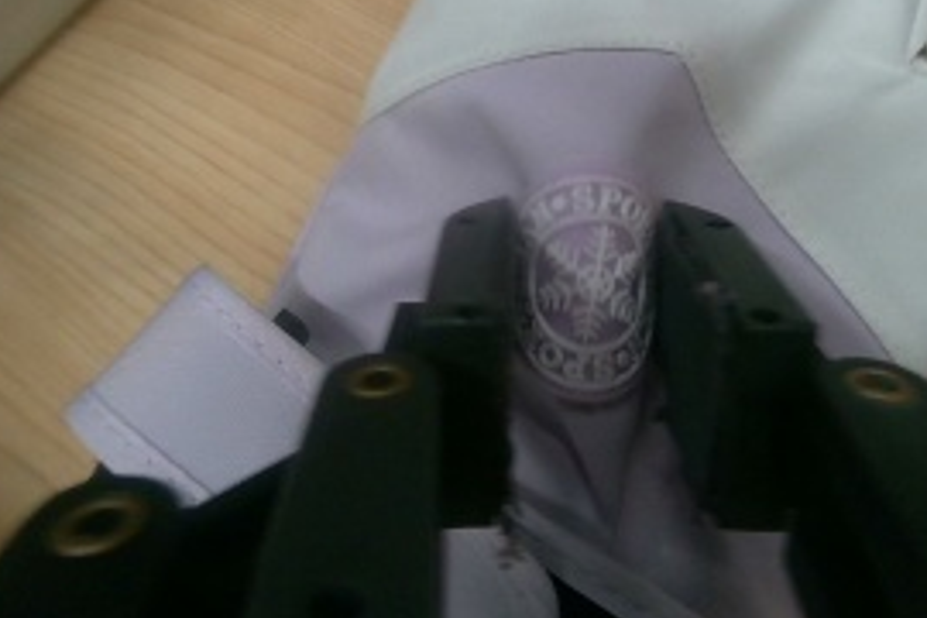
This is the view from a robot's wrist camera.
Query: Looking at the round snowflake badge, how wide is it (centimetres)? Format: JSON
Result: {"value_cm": 1.7}
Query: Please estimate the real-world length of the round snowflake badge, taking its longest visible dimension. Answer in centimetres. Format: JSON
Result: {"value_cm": 3.2}
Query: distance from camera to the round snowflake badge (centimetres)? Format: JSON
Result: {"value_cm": 10.2}
